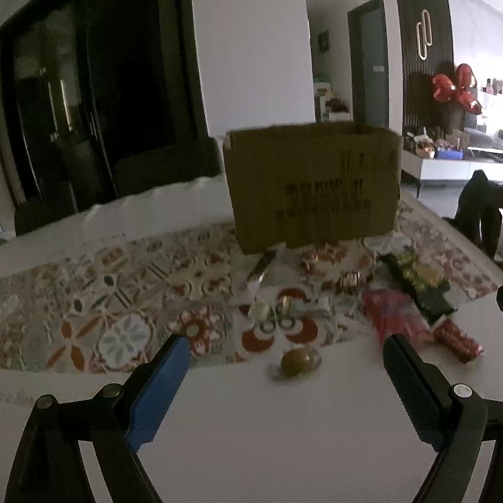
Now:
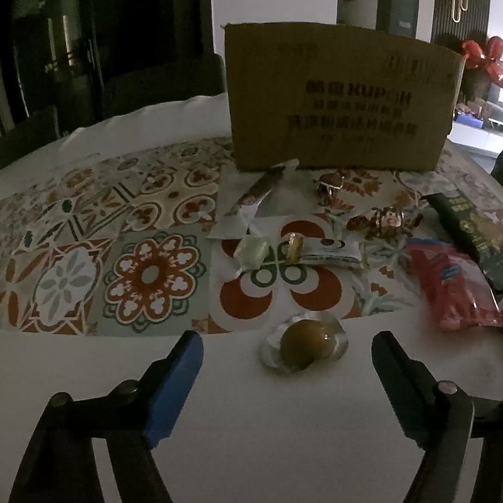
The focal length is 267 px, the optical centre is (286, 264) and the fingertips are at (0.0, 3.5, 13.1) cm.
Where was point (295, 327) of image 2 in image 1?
[289, 353]
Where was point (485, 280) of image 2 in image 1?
[419, 311]
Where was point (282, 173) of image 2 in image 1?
[275, 254]
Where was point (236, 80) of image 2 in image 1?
[235, 189]
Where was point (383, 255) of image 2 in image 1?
[346, 304]
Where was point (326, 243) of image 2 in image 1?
[306, 302]
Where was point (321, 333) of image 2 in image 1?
[304, 355]
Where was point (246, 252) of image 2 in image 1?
[255, 312]
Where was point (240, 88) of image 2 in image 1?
[237, 196]
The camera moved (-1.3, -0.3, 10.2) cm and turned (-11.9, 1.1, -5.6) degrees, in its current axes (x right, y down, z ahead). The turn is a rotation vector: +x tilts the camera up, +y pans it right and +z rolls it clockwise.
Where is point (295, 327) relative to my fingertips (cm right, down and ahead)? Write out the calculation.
Same point in image 1: (289, 353)
Lens distortion: too large to triangulate
Depth ≈ 13.5 cm
Right of the camera = (x - centre x) · depth / focal length = (295 - 286) · 13.5 / 267 = 0.5 cm
Down from the camera = (y - centre y) · depth / focal length = (327 - 264) · 13.5 / 267 = 3.2 cm
Offset = (right, down, depth) - fingertips = (0.5, 3.2, 13.5) - (0.0, 3.5, 13.1) = (0.5, -0.3, 0.4) cm
Between the fingers? yes
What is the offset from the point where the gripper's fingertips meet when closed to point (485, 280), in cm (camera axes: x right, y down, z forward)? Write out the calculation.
Same point in image 1: (419, 311)
Lens distortion: too large to triangulate
Depth ≈ 14.5 cm
Right of the camera ≈ 13.6 cm
Down from the camera ≈ 1.1 cm
Offset = (right, down, depth) - fingertips = (13.6, 1.1, 14.5) - (0.0, 3.5, 13.1) = (13.6, -2.4, 1.4) cm
Between the fingers? no
